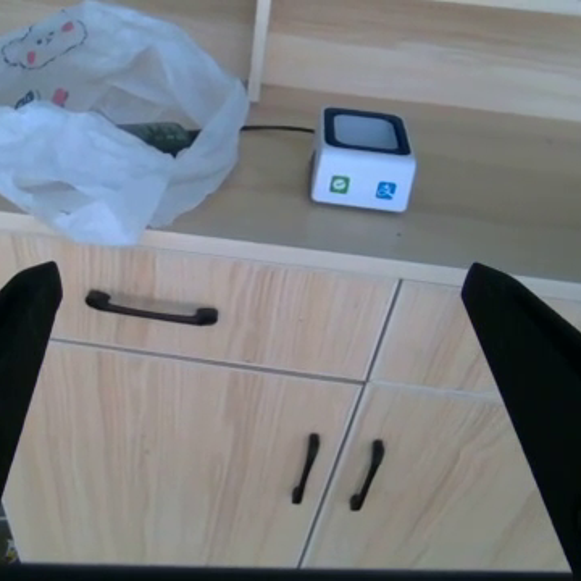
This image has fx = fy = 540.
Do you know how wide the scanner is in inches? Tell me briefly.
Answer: 3.7 inches wide.
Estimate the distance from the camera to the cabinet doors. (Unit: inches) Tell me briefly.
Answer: About 24.8 inches.
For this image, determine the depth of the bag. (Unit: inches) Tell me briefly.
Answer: 16.4 inches from the camera.
